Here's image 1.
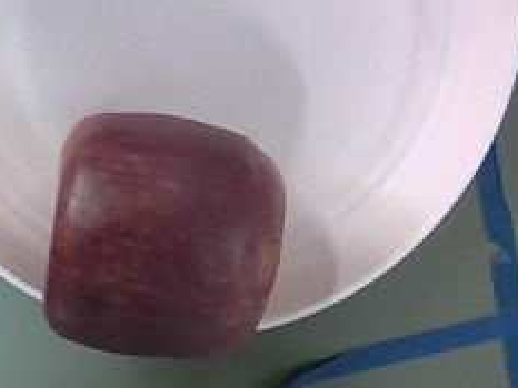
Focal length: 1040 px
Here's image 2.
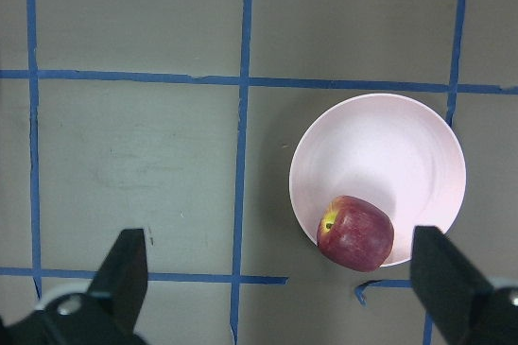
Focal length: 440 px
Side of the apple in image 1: left.
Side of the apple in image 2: right.
